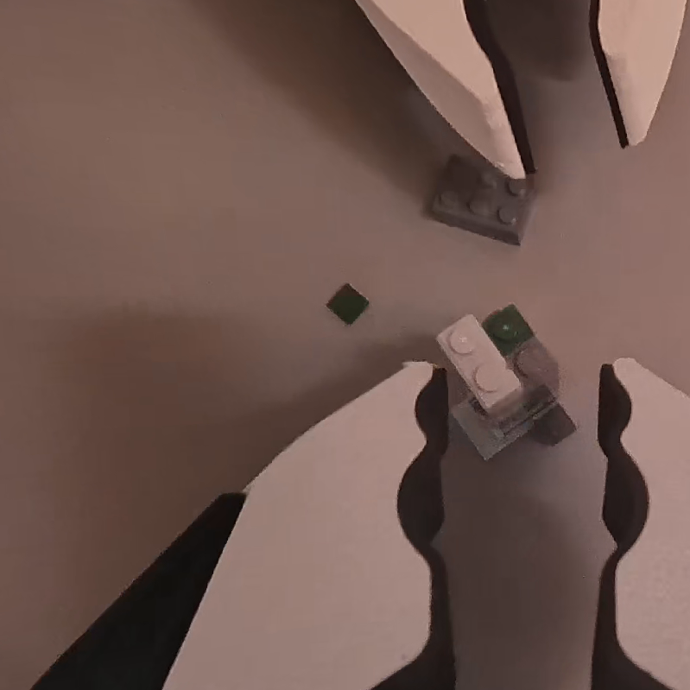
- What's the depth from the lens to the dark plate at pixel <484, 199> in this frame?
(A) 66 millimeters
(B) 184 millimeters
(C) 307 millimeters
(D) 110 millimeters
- B
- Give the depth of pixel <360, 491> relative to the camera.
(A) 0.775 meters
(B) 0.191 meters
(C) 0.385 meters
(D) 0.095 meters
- D
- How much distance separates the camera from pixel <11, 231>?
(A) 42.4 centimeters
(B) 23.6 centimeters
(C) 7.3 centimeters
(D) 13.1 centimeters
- B
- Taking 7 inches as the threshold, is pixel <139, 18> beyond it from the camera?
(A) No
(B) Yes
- B
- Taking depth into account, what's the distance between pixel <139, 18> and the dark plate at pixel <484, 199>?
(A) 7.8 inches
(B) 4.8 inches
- B
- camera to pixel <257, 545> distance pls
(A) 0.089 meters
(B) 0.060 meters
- A
